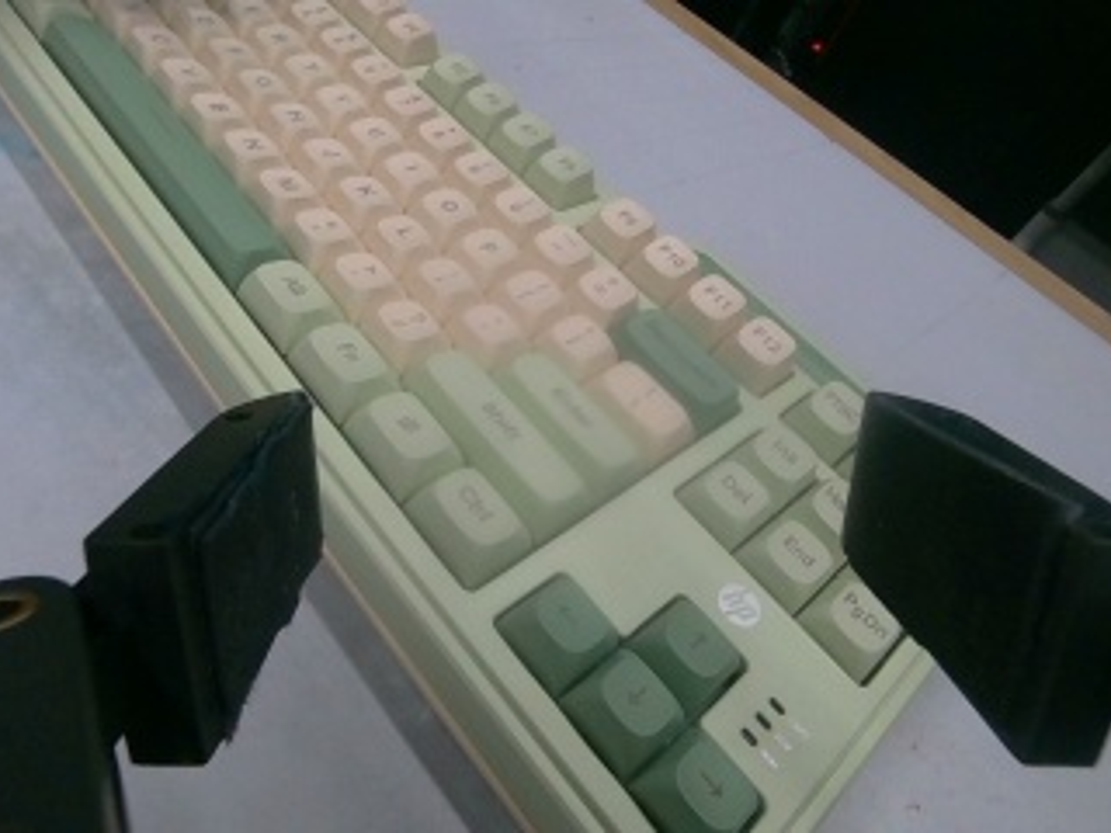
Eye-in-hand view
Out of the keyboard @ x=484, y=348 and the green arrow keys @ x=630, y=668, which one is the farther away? The keyboard
